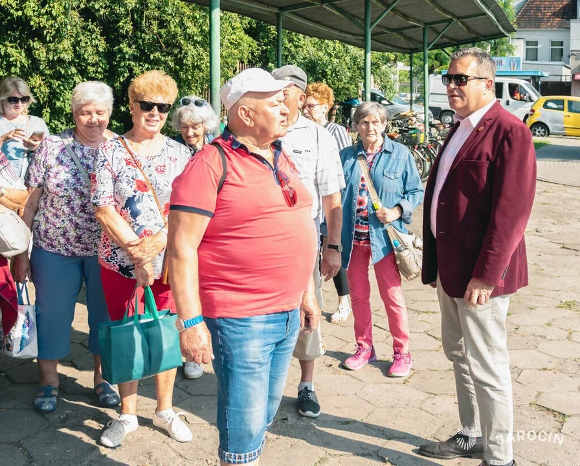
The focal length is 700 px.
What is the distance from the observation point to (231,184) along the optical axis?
8.50ft

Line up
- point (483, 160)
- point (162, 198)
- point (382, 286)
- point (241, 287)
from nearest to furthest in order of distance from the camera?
1. point (241, 287)
2. point (483, 160)
3. point (162, 198)
4. point (382, 286)

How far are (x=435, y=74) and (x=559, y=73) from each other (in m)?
19.3

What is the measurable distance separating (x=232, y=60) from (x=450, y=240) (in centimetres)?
1455

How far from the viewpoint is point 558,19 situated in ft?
164

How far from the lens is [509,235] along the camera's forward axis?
306 centimetres

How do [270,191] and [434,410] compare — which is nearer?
[270,191]

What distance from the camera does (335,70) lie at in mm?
25109

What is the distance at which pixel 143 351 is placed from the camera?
3467mm

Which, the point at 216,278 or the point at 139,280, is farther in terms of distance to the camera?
the point at 139,280

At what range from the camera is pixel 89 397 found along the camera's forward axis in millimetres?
4324

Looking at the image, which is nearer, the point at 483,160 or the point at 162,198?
the point at 483,160

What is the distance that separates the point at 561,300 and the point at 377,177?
2.63 metres

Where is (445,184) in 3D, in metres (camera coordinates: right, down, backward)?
(0.73, -0.23, -3.28)

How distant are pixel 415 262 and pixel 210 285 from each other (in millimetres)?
2246

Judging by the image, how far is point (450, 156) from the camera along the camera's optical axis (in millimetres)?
3354

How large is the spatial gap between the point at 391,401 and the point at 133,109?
7.50ft

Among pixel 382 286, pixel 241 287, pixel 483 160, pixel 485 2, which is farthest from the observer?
pixel 485 2

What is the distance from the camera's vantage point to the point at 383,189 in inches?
187

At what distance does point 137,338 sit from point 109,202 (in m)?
0.70

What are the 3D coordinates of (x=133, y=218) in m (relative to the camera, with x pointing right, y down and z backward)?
(-0.81, -0.08, -3.62)

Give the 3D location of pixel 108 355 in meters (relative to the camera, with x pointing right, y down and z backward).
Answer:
(-0.89, 0.60, -3.42)

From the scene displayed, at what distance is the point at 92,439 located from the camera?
12.3 feet
